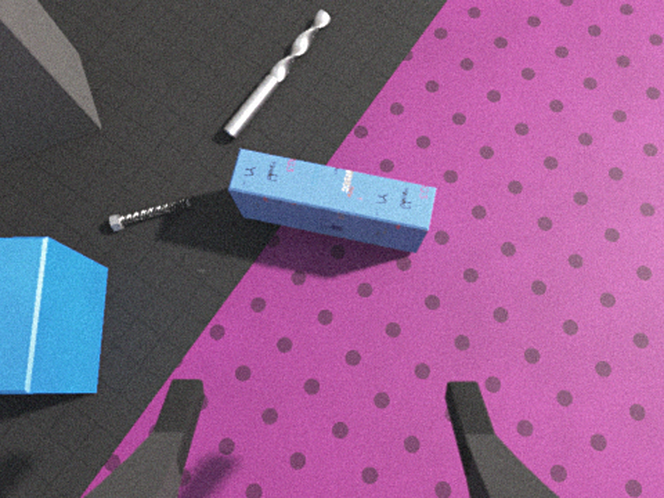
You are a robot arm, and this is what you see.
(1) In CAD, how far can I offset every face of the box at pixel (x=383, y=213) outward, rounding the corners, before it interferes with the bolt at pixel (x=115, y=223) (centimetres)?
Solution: 2.3
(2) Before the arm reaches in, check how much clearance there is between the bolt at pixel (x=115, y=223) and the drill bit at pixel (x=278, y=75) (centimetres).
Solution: 3.3
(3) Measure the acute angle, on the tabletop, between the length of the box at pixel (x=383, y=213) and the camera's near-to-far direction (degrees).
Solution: 74
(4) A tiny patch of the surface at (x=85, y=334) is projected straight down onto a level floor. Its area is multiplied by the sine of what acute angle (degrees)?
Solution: 0
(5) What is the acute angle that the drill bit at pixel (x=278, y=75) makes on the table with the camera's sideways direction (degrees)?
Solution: 55
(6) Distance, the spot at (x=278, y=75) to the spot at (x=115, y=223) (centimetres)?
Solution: 9.7
